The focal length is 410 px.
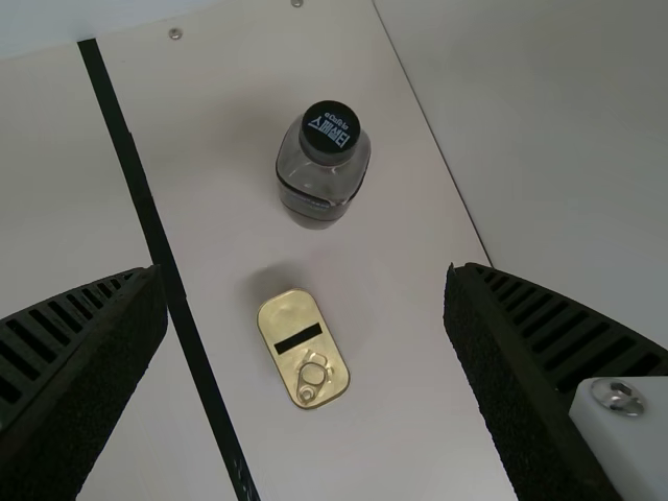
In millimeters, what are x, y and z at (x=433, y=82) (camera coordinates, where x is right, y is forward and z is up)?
(102, 422, 172)

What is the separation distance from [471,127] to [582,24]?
0.474 feet

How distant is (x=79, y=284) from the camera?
384 mm

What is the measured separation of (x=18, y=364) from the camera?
75mm

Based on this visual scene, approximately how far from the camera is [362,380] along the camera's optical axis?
1.304 feet

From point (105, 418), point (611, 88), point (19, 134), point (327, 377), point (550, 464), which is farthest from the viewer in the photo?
point (19, 134)

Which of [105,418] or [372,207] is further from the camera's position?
[372,207]

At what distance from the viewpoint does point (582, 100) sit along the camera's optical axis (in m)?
0.269

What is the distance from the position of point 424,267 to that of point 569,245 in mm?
139

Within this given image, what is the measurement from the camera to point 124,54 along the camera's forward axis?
1.407 feet

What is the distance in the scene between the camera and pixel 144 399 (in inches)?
14.66

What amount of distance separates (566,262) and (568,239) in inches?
0.88

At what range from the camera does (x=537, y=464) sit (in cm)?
6.5

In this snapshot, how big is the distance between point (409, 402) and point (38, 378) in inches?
14.69

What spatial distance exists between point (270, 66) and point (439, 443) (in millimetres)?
427

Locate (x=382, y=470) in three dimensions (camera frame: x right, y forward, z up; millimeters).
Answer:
(45, 385, -208)

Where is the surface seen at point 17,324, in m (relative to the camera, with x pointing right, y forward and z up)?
(-0.064, 0.082, -0.015)

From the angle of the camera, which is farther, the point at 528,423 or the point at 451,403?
the point at 451,403

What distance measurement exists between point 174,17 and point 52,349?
0.472m

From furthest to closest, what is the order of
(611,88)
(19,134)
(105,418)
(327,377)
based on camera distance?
(19,134) > (327,377) > (611,88) > (105,418)

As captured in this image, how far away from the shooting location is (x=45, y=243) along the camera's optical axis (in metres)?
0.387

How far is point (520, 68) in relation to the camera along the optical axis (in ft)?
1.011
